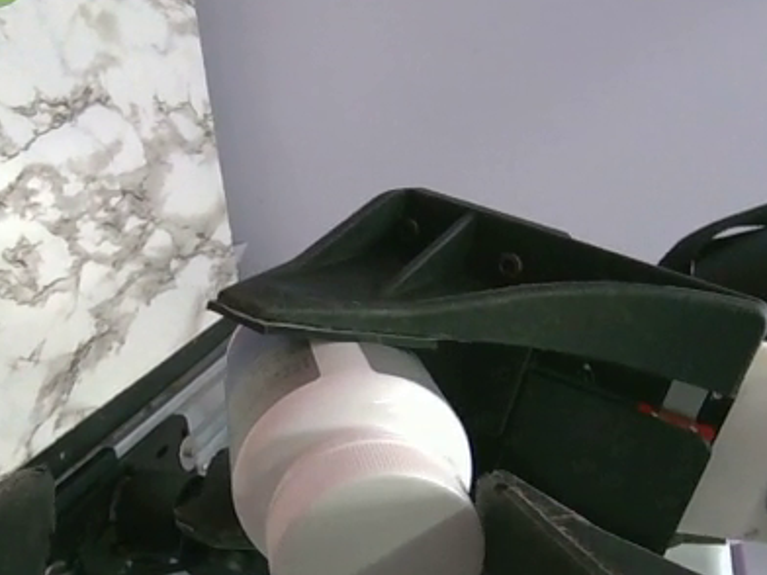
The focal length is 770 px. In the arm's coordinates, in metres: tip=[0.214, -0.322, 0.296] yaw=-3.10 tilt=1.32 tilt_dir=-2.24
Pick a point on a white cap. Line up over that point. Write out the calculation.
White cap: at (374, 525)
Where the gripper would land: (262, 483)
Error right in the picture ≈ -0.007 m (measured parallel to the ground, though from here the point appears right of the landing spot)
Error up in the picture ≈ -0.005 m
Picture right, in the arm's axes = (cos(yaw), sin(yaw)) = (cos(-3.10), sin(-3.10)) = (-0.999, -0.042)
Picture up, in the arm's axes = (-sin(yaw), cos(yaw)) = (0.042, -0.999)
Move = error right × picture right + error up × picture up = -0.007 × (-0.999, -0.042) + (-0.005) × (0.042, -0.999) = (0.007, 0.005) m
New position = tip + move = (0.214, -0.322) + (0.007, 0.005) = (0.221, -0.317) m
Length of the move = √(0.007² + 0.005²) = 0.009 m
Already lined up (within 0.02 m)? 0.009 < 0.02, so yes
